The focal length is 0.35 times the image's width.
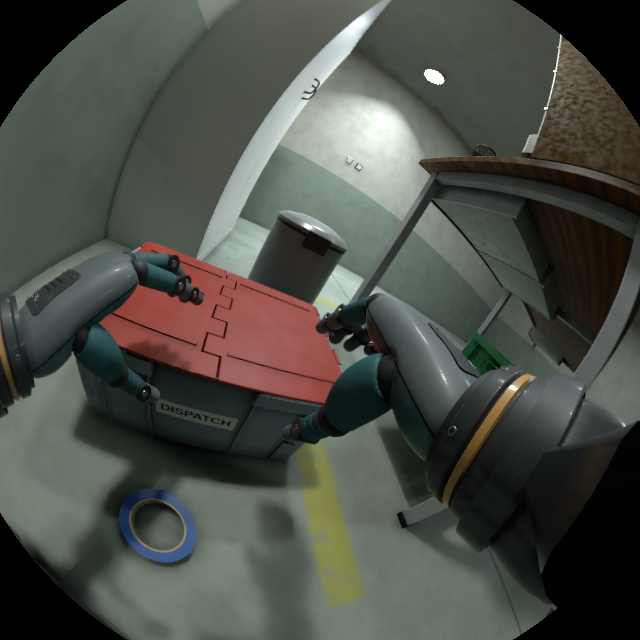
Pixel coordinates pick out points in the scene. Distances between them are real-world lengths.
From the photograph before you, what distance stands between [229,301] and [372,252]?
2.717 m

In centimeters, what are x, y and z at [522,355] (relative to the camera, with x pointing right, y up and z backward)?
(413.3, -72.5, -324.3)

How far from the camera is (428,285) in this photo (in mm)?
3253

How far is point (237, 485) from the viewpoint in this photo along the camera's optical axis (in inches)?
11.50

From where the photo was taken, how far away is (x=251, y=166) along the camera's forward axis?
0.856 meters

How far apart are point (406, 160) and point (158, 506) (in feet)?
10.887

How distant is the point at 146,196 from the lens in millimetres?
562

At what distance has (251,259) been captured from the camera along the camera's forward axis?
1.261 m

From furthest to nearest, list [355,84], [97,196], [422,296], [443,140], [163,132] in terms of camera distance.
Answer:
[422,296] → [443,140] → [355,84] → [163,132] → [97,196]

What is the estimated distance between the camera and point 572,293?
0.511 m

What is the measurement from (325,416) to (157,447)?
0.349 metres

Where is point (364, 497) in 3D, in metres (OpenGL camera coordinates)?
(0.098, -0.389, -0.380)

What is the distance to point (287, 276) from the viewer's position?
0.623 m

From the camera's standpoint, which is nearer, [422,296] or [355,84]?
[355,84]

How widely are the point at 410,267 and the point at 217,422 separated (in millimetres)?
3242

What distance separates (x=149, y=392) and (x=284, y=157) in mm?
2627

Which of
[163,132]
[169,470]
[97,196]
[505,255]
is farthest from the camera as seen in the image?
[505,255]

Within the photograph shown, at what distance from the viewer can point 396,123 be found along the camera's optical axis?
190.8 centimetres

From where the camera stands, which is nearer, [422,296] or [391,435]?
[391,435]

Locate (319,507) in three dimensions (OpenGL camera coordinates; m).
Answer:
(-0.001, -0.354, -0.322)

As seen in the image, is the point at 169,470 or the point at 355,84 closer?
the point at 169,470

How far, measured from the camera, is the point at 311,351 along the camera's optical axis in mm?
382

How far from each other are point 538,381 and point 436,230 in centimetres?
343.9
